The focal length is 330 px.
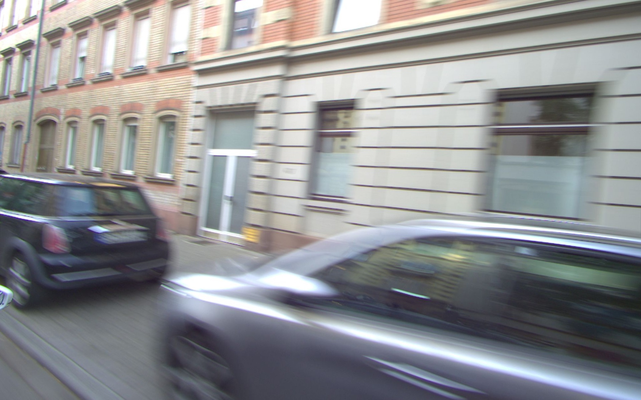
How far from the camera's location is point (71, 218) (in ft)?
12.1

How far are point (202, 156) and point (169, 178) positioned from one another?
195 cm

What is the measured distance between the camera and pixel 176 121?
395 inches

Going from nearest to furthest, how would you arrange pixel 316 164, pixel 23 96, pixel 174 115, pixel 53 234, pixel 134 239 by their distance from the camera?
pixel 53 234 → pixel 134 239 → pixel 316 164 → pixel 174 115 → pixel 23 96

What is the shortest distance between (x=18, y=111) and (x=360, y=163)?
18620mm

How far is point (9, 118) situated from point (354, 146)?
19.4 metres

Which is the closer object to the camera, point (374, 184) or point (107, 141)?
point (374, 184)

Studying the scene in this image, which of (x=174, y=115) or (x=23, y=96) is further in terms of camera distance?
(x=23, y=96)

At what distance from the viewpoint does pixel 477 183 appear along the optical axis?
5.48 meters

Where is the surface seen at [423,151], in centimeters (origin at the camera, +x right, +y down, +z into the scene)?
(183, -100, 596)

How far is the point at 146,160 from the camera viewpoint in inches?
411

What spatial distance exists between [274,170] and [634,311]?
6542 millimetres

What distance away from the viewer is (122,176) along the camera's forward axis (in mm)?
10878

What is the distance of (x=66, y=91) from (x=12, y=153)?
6150 millimetres

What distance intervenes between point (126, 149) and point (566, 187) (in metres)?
12.5

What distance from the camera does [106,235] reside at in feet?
12.5

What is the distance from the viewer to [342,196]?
23.2 feet

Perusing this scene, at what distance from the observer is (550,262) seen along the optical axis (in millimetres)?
1397

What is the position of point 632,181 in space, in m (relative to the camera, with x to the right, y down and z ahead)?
(4.26, -0.36, 4.51)

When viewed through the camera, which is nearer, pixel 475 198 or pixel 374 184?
pixel 475 198

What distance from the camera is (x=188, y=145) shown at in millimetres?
9222

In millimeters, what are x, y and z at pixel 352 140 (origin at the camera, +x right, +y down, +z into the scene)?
(685, -1494, 7474)

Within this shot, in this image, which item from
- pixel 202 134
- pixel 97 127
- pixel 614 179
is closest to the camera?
pixel 614 179
